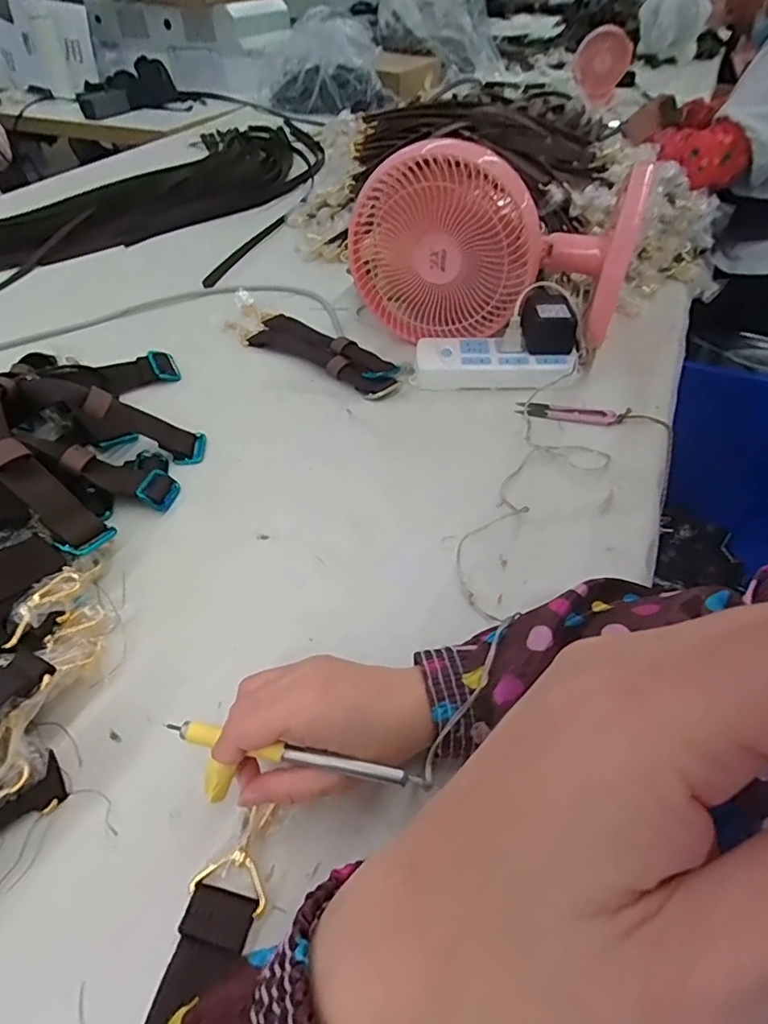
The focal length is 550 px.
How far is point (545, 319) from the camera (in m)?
0.603
